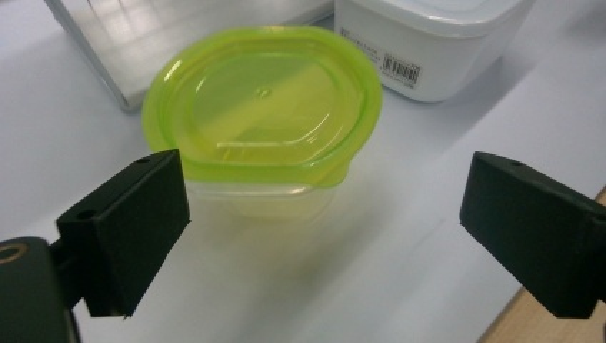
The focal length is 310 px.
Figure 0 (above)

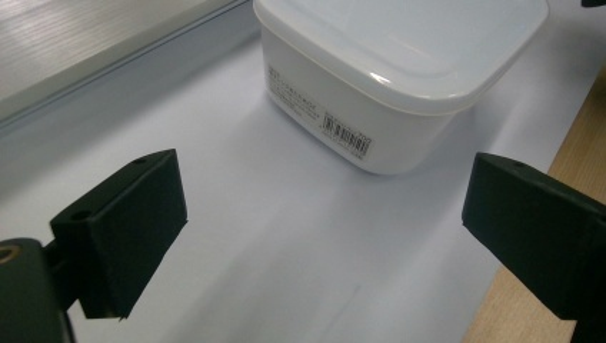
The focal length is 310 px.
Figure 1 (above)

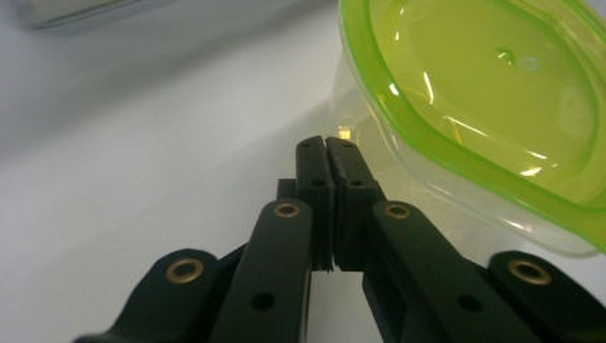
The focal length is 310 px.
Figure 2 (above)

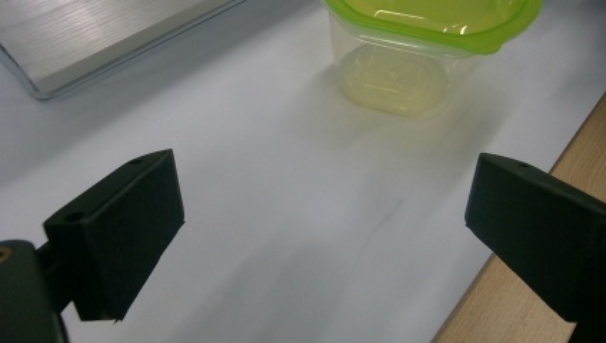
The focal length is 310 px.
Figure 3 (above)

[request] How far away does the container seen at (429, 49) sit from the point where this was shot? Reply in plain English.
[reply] About 12.8 centimeters from the camera.
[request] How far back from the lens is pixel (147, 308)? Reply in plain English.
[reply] Its depth is about 12.5 centimeters.
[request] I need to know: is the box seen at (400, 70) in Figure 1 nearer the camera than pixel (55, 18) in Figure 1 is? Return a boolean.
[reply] true
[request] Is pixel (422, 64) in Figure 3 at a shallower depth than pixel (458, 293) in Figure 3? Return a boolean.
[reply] false
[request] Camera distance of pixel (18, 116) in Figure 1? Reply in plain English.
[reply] Approximately 16.7 centimeters.
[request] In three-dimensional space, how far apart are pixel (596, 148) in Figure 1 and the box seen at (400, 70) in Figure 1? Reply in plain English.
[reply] Around 16.6 centimeters, point to point.
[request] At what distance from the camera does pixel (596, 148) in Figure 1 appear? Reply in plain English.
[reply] That's 19.1 centimeters.
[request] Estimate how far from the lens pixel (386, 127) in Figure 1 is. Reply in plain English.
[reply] Around 13.2 centimeters.
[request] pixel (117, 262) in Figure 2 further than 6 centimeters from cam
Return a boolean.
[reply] true
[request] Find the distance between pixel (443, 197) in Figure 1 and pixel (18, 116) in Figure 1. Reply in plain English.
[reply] My estimate is 23.3 centimeters.
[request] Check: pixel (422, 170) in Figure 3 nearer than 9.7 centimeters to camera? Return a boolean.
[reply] false
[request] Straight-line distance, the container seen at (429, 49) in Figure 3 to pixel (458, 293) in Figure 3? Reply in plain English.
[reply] Approximately 10.3 centimeters.
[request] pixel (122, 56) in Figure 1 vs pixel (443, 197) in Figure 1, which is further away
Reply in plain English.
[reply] Pixel (122, 56) in Figure 1 is more distant.
